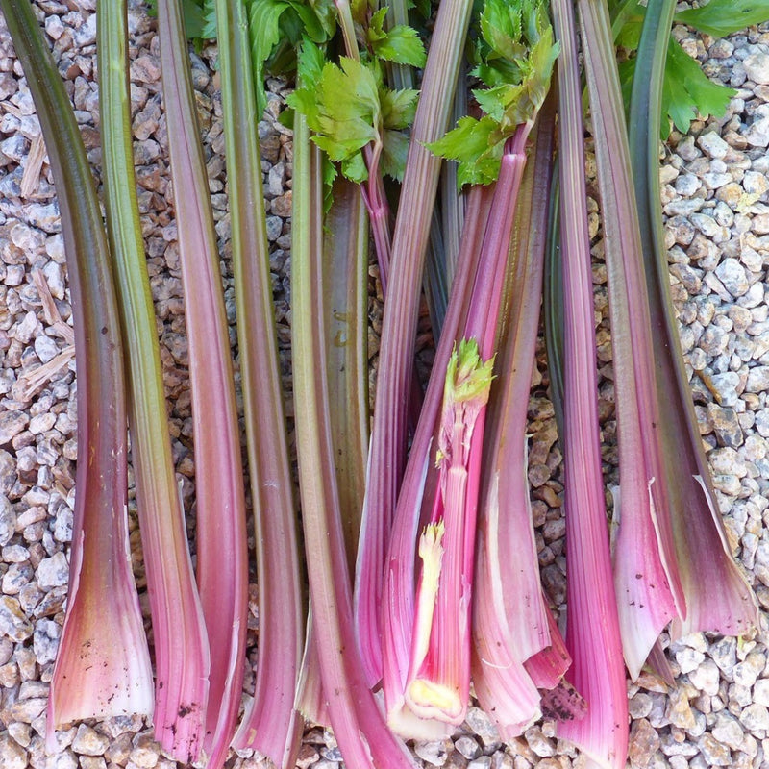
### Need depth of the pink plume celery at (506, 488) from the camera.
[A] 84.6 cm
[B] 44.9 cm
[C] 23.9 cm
B

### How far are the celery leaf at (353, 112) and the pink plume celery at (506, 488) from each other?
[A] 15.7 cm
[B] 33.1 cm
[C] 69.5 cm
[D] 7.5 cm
A

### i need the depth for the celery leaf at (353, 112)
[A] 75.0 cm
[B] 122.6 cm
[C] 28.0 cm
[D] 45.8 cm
D

